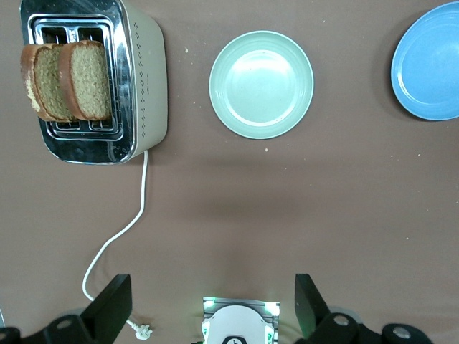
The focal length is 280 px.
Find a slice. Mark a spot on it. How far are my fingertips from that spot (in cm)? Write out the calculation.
Where the fingertips would meet: at (214, 280), depth ≈ 16.4 cm
Slice: at (83, 69), depth ≈ 36.8 cm
Ahead = object depth - fingertip depth = 36.8 - 16.4 = 20.4 cm
Right of the fingertips ≈ -18.8 cm
Down from the fingertips ≈ -20.3 cm
Distance = √(ahead² + right² + down²) = √(20.4² + (-18.8)² + (-20.3)²) = 34.4 cm
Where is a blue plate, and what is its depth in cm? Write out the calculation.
Position in the image: (424, 73)
Edges: (424, 14), (424, 118)
Apparent size = 118 - 14 = 104 px
Actual size ≈ 18.1 cm
Depth = focal length × actual size / apparent size = 280 × 18.1 / 104 = 48.7 cm
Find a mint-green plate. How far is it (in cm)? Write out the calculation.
Position in the image: (262, 78)
Edges: (261, 31), (261, 138)
Apparent size = 138 - 31 = 107 px
Actual size ≈ 19.8 cm
Depth = focal length × actual size / apparent size = 280 × 19.8 / 107 = 51.8 cm
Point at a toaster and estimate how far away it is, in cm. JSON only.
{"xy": [130, 35], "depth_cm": 38.2}
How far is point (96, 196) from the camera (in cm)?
65.0
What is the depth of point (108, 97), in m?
0.415
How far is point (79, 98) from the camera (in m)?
0.368
